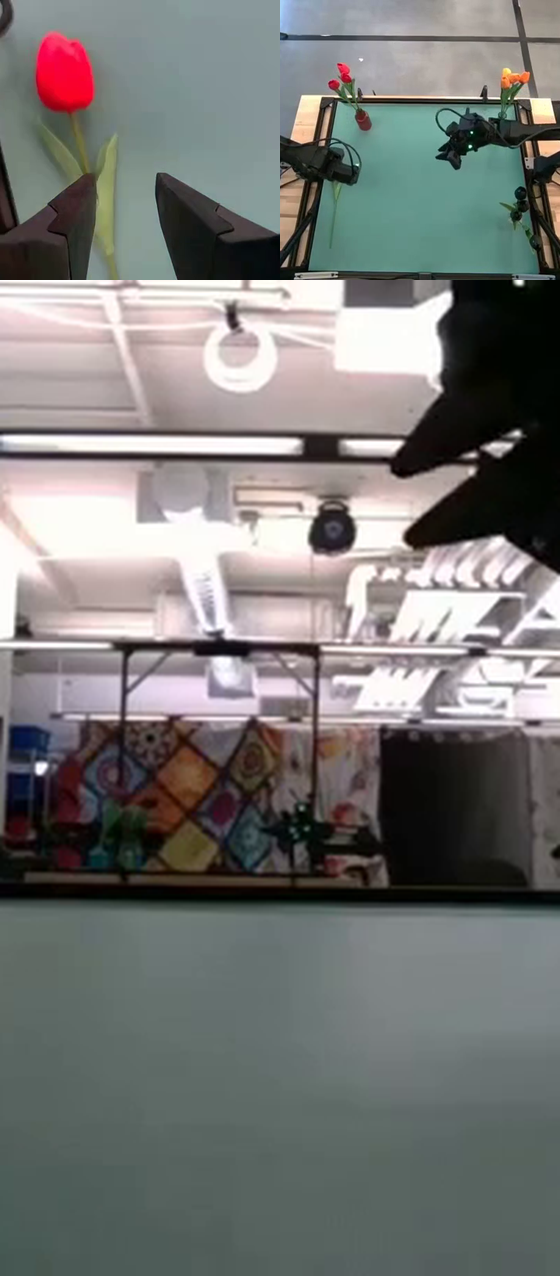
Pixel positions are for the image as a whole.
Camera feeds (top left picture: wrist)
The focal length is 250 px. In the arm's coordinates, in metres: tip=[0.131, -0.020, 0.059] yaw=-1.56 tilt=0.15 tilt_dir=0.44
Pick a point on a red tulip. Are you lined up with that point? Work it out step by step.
Red tulip: at (63, 74)
Going straight down, the gripper lands at: (127, 148)
Gap right in the image ≈ -0.036 m
Gap up in the image ≈ 0.049 m
Image right, in the arm's axes = (cos(yaw), sin(yaw)) = (cos(-1.56), sin(-1.56)) = (0.011, -1.000)
Image up, in the arm's axes = (-sin(yaw), cos(yaw)) = (1.000, 0.011)
Move = gap right × image right + gap up × image up = -0.036 × (0.011, -1.000) + 0.049 × (1.000, 0.011) = (0.049, 0.037) m
New position = tip + move = (0.131, -0.020) + (0.049, 0.037) = (0.180, 0.017) m
Distance to move = √(0.049² + 0.037²) = 0.061 m
Lined up (within 0.02 m)? 0.061 ≥ 0.02, so no
